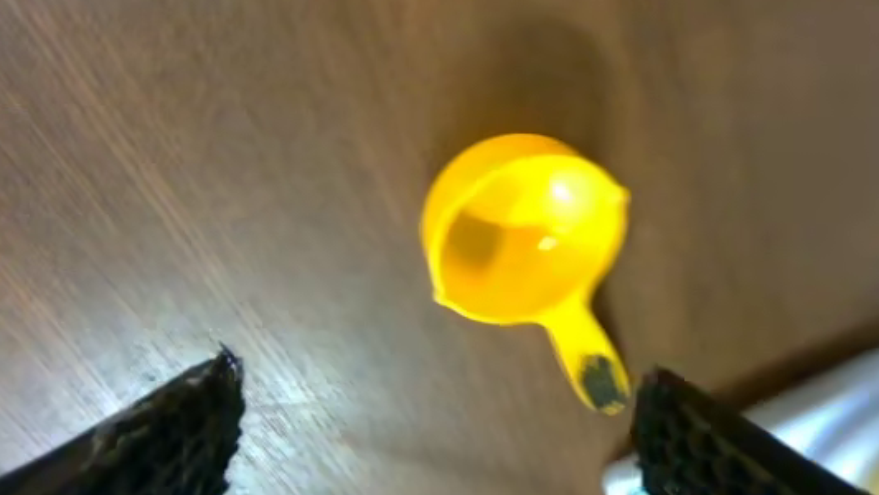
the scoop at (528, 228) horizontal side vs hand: right
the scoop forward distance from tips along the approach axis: 11 cm
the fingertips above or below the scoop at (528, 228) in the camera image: below
